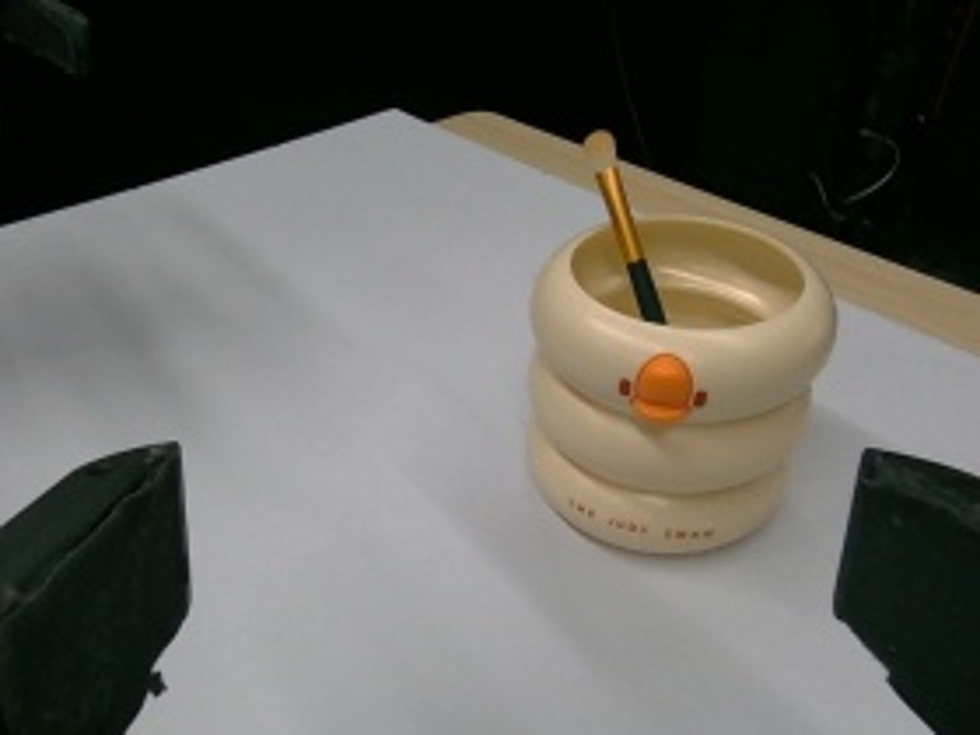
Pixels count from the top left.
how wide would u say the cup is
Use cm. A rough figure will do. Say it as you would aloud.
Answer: nine centimetres
